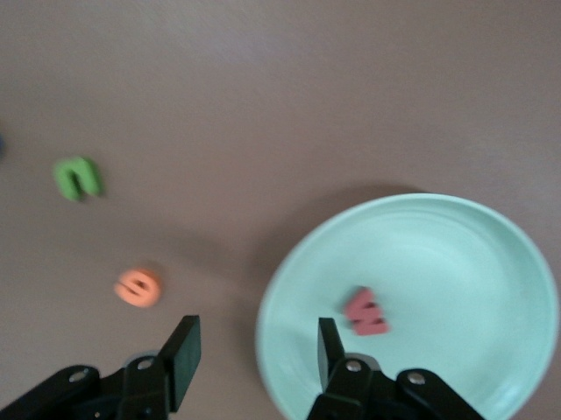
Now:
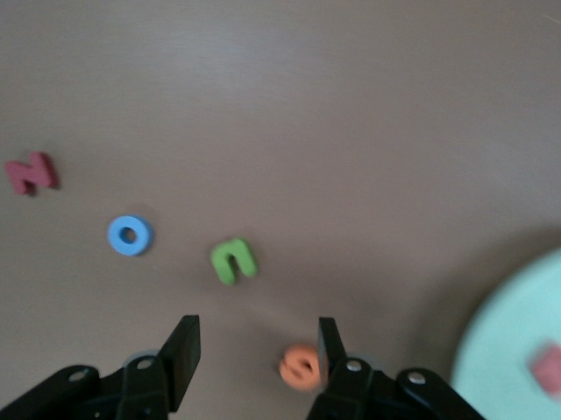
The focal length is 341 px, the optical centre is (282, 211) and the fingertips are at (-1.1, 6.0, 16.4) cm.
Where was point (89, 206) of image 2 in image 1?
out of view
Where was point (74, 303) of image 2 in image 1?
out of view
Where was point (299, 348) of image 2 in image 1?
[133, 270]
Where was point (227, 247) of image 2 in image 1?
[70, 164]
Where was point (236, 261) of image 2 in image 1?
[79, 179]
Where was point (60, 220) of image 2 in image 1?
out of view
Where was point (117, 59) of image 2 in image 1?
out of view
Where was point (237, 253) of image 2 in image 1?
[81, 172]
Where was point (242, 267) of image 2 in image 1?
[85, 185]
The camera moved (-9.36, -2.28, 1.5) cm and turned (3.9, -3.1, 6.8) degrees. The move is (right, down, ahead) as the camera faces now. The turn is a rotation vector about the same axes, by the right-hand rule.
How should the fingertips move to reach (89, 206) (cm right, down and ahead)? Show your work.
In image 1: out of view, so can't triangulate
Estimated depth ≈ 21.7 cm
Right of the camera = (x - centre x) · depth / focal length = (89 - 282) · 21.7 / 341 = -12.3 cm
Down from the camera = (y - centre y) · depth / focal length = (206 - 211) · 21.7 / 341 = -0.3 cm
From the fingertips = (right, down, depth) - fingertips = (-12.3, -0.3, 21.7) - (-1.1, 6.0, 16.4) = (-11.2, -6.3, 5.3) cm
Between the fingers? no
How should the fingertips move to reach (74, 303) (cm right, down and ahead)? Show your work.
In image 1: out of view, so can't triangulate
Estimated depth ≈ 22.6 cm
Right of the camera ≈ -14.0 cm
Down from the camera ≈ 6.2 cm
From the fingertips = (right, down, depth) - fingertips = (-14.0, 6.2, 22.6) - (-1.1, 6.0, 16.4) = (-12.9, 0.2, 6.2) cm
Between the fingers? no
